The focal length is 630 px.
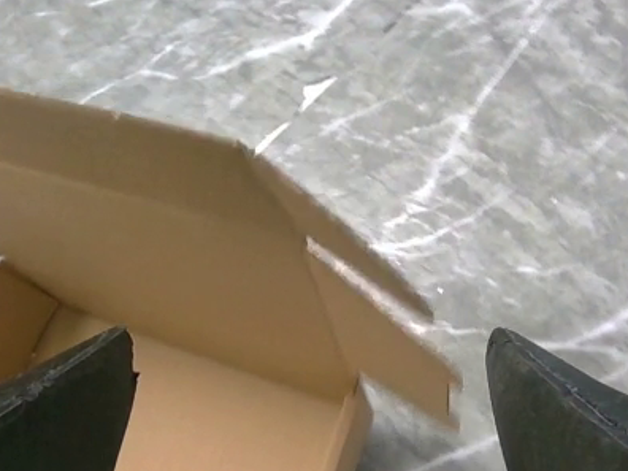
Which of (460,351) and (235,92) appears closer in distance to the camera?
(460,351)

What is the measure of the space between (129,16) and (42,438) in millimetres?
387

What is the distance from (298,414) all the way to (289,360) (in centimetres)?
4.0

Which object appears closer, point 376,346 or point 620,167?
point 376,346

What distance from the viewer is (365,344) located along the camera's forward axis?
0.20m

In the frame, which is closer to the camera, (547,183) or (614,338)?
(614,338)

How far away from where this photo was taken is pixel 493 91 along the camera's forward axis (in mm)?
330

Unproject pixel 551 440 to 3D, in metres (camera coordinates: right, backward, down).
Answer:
(0.040, -0.102, 0.034)

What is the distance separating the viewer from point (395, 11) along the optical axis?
0.37m

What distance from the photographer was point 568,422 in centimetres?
9.5

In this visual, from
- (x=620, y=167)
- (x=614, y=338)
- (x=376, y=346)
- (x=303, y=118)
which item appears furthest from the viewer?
(x=303, y=118)

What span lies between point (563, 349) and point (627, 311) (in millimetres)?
32

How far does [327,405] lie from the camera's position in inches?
10.74

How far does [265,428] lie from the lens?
27.5 centimetres

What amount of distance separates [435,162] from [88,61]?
0.25 meters

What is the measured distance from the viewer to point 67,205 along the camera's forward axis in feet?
0.65

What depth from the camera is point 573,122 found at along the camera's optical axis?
31.0 centimetres

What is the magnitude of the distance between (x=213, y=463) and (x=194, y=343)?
0.05 m

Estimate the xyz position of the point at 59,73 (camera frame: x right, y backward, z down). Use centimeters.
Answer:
(-17.3, -43.2, -10.9)

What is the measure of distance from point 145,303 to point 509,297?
16.3 cm

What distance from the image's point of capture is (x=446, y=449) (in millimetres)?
268

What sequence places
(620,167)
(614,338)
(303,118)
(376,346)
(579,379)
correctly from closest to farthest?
(579,379) → (376,346) → (614,338) → (620,167) → (303,118)

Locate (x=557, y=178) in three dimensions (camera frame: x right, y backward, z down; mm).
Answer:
(118, -301, -28)
